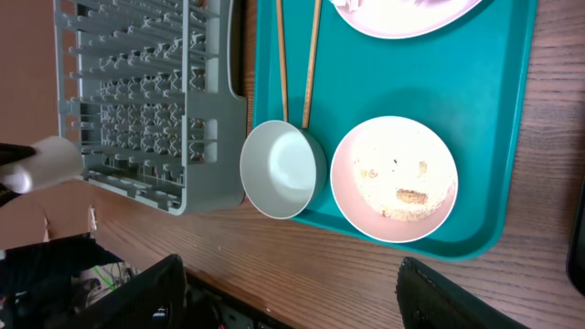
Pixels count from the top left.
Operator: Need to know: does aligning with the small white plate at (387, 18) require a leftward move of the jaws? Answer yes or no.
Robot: no
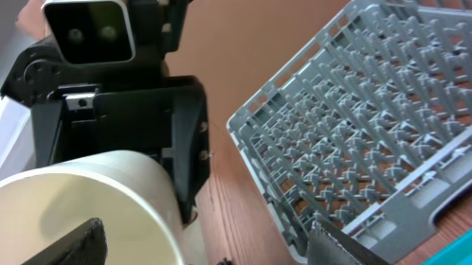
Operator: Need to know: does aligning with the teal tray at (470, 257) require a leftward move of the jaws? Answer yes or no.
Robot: no
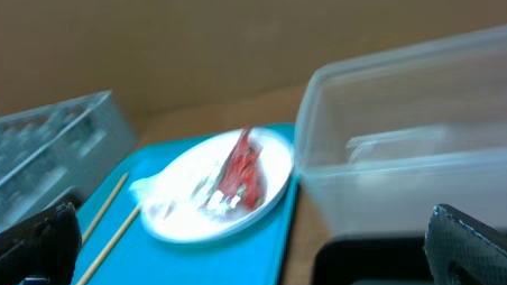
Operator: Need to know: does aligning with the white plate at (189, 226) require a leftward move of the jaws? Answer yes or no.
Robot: yes
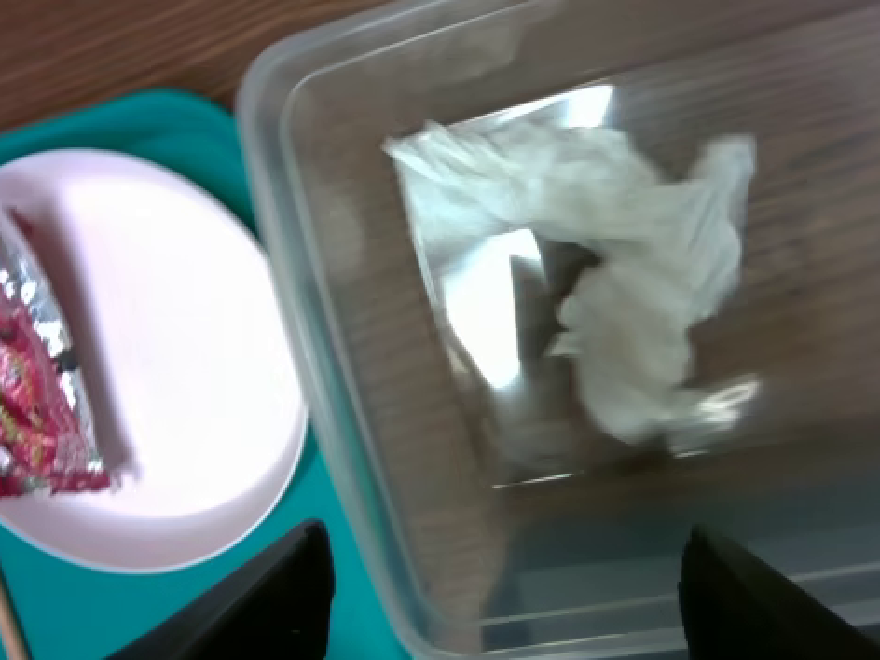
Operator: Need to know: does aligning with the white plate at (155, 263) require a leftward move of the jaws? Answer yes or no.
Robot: yes
